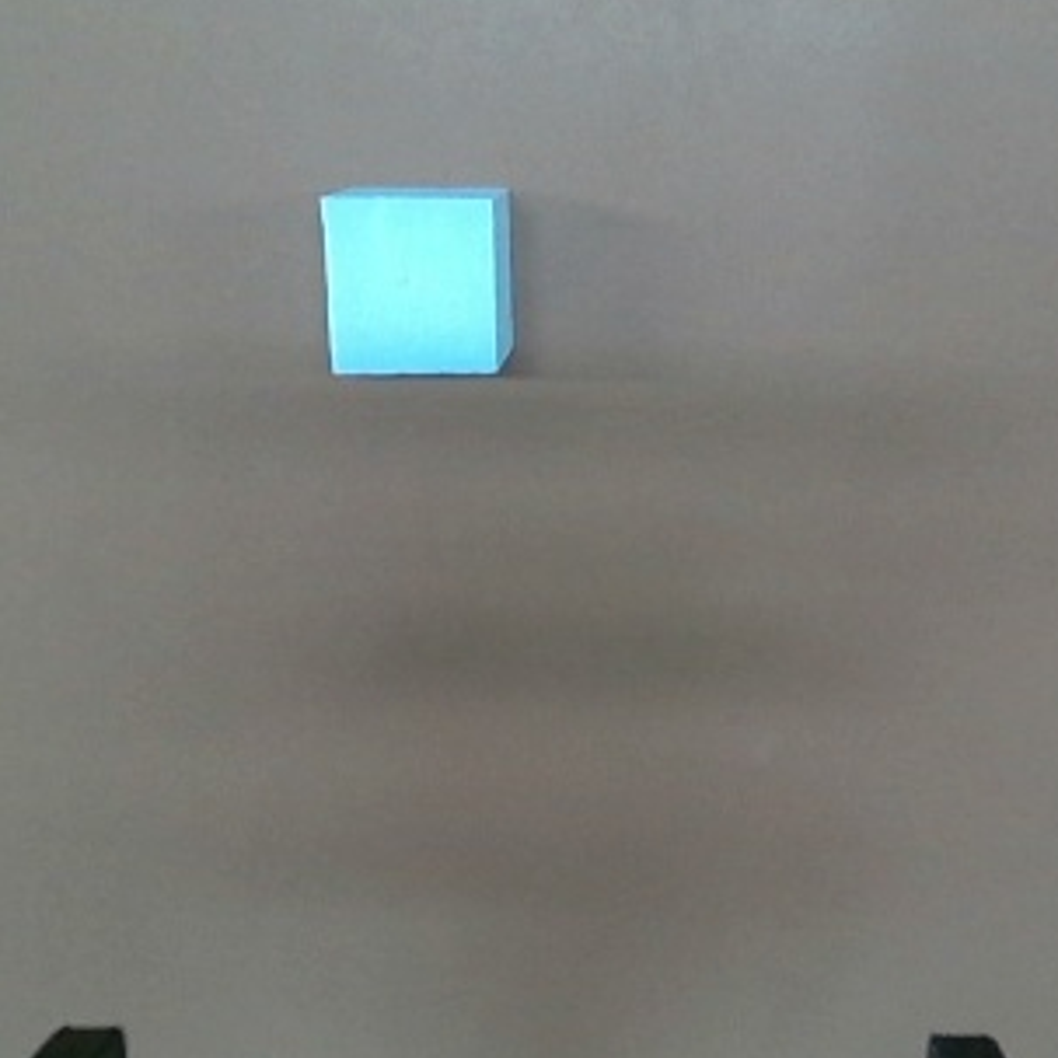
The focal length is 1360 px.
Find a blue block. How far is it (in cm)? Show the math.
Pixel: (417, 256)
Edges: (326, 281), (508, 281)
Size in the image = 508 − 326 = 182 px
Real size ≈ 6.4 cm
Distance from the camera = focal length × real size ÷ size in the image = 1360 × 6.4 ÷ 182 = 47.8 cm
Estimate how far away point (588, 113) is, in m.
0.51
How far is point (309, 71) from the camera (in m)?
0.50
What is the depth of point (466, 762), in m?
0.59
